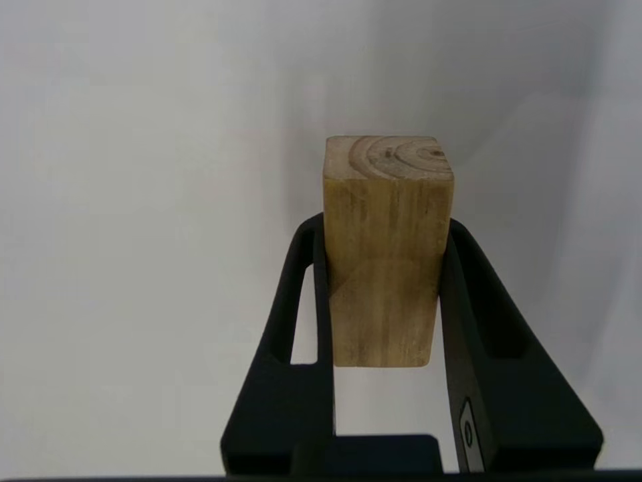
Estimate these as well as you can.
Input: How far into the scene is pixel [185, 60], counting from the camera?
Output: 0.128 m.
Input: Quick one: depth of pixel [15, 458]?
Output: 0.241 m.
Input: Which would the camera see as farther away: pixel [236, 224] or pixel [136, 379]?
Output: Pixel [136, 379].
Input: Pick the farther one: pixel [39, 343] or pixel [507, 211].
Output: Pixel [39, 343].
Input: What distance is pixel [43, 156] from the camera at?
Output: 0.150 m.
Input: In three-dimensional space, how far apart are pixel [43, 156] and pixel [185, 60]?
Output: 0.063 m.
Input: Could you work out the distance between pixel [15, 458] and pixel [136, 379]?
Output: 0.108 m.
